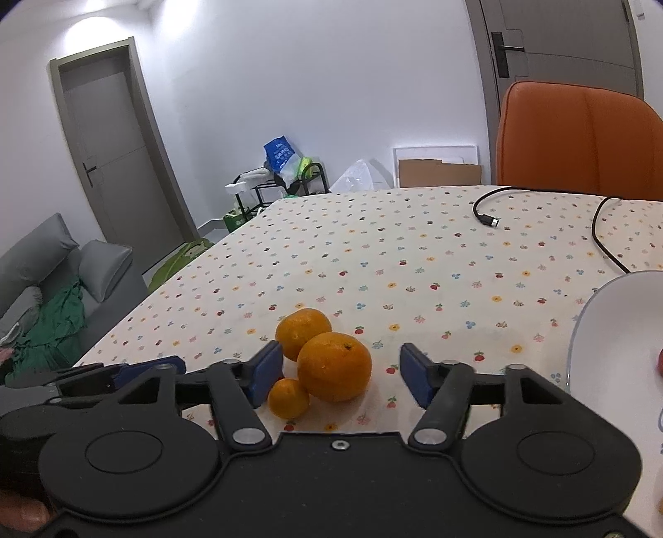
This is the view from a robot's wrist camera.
[INFO] depth to the big orange at pixel 335,368 (cm): 15.9
[INFO] d_depth(pixel 146,291, pixel 537,98) (cm): 100.8
[INFO] range to pixel 410,42 (cm): 121.1
[INFO] pixel 390,258 to the big orange at pixel 335,368 dist (cm): 16.0
[INFO] depth separation pixel 390,258 to pixel 268,81 (cm): 137.7
[INFO] depth reading for pixel 372,12 (cm): 117.2
[INFO] pixel 100,146 distance from viewpoint (cm): 179.0
